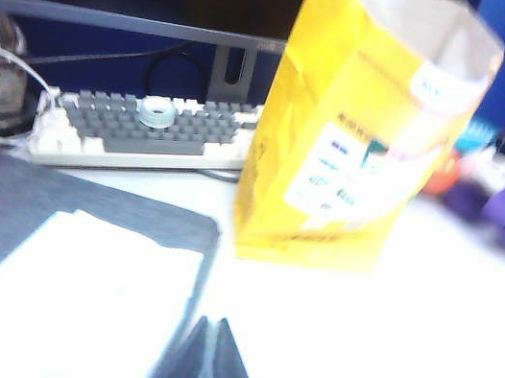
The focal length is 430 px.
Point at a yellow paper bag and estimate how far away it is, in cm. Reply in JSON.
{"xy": [389, 65], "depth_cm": 28.4}
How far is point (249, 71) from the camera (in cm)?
65.2
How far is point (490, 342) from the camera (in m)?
0.40
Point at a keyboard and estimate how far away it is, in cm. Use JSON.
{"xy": [95, 129], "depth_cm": 52.0}
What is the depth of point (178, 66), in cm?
65.3
